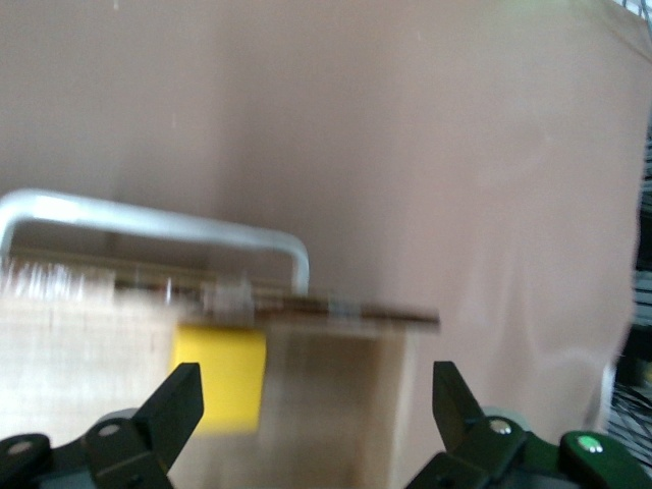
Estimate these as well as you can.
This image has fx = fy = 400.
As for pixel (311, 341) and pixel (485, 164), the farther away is pixel (485, 164).
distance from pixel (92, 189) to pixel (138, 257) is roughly 7 centimetres
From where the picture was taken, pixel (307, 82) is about 40 centimetres away.
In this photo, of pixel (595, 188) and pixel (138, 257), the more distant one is pixel (595, 188).
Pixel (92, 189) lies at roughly 33 centimetres from the camera.
